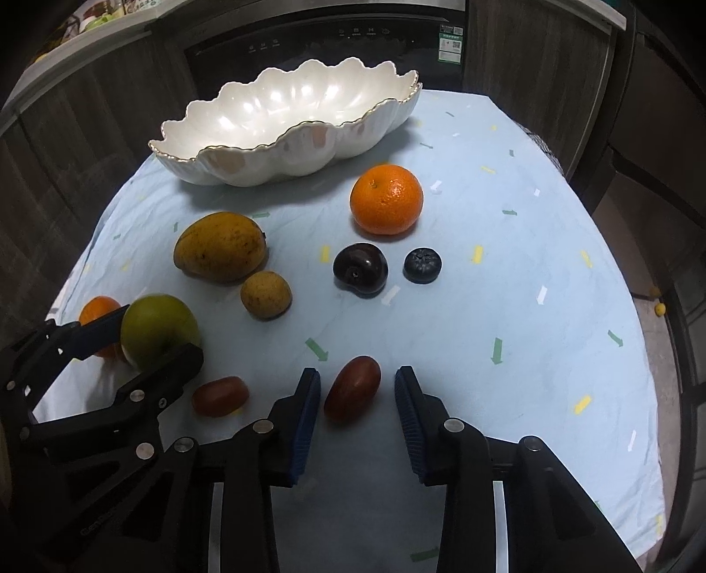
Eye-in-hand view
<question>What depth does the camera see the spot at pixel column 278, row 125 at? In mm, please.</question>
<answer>Approximately 275 mm.</answer>
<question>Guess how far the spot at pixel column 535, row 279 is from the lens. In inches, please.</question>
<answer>Maybe 5.8 in.</answer>
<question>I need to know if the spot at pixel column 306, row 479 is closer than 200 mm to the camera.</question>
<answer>Yes.</answer>
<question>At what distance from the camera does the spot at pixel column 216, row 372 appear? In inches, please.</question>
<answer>Estimated at 5.2 in.</answer>
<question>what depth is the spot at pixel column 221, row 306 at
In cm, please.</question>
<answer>Depth: 15.4 cm.</answer>
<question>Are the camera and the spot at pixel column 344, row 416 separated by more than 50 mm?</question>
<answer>Yes.</answer>
